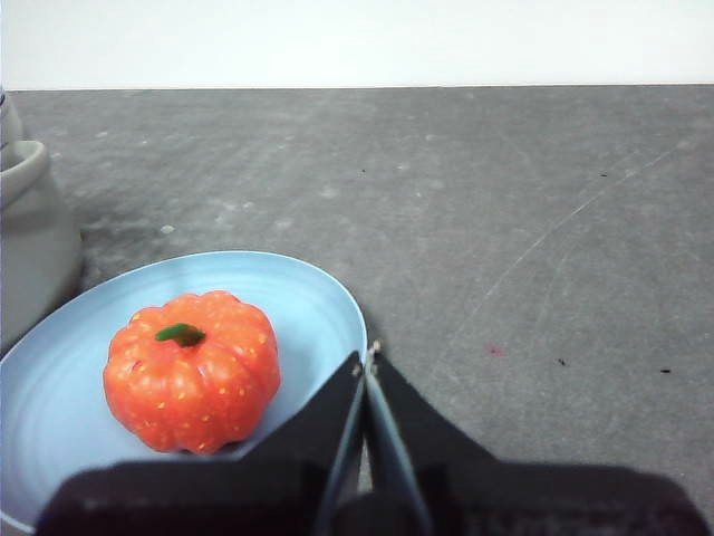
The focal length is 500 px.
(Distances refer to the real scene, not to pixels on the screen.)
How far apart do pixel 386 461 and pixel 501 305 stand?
242 millimetres

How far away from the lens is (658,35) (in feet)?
2.080

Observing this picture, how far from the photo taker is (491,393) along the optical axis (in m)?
0.265

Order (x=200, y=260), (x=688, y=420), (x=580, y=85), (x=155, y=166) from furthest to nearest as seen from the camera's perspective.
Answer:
(x=580, y=85) → (x=155, y=166) → (x=200, y=260) → (x=688, y=420)

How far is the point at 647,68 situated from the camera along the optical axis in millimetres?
659

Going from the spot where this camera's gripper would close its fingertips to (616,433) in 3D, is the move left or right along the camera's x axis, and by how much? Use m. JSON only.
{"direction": "right", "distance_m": 0.119}

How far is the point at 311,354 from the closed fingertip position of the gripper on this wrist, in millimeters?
166

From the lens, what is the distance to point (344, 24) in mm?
708

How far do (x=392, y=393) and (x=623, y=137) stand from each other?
52.1 cm

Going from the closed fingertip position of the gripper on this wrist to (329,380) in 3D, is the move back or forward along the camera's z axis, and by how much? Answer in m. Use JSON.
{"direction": "back", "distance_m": 0.026}

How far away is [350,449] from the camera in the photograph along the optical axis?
0.097 meters

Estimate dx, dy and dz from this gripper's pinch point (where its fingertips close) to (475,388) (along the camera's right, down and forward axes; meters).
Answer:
(0.059, 0.039, 0.135)

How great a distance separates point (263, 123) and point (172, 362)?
0.478 m

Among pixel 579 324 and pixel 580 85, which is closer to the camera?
pixel 579 324

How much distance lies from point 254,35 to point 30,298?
0.578 m

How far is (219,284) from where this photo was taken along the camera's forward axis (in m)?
0.346

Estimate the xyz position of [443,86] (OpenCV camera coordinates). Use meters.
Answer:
(0.111, -0.258, 0.722)

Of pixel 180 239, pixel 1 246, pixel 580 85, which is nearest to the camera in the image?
pixel 1 246

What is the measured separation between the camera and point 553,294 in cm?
32.7

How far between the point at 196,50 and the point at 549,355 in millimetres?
718

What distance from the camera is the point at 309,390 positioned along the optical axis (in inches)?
10.73

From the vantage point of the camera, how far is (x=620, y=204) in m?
0.413

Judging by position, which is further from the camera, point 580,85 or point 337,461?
point 580,85

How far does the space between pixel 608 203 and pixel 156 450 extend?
373 millimetres

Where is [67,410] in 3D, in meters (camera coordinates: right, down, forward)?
(-0.161, 0.078, 0.272)

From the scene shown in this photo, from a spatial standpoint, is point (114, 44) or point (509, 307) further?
point (114, 44)

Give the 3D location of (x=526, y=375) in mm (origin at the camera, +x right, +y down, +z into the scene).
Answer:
(87, 59, 274)
